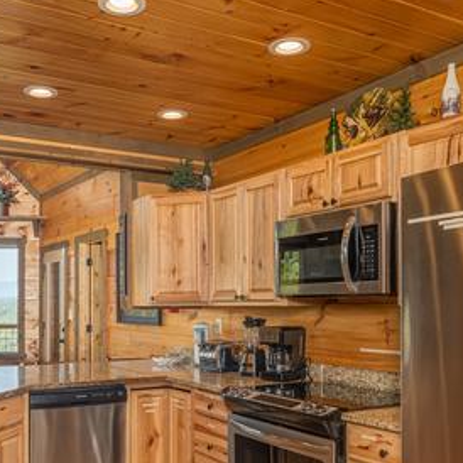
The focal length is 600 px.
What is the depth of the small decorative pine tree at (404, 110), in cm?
296.9
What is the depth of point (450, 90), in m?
2.66
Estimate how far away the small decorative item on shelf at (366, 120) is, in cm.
312.1
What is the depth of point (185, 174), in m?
4.53
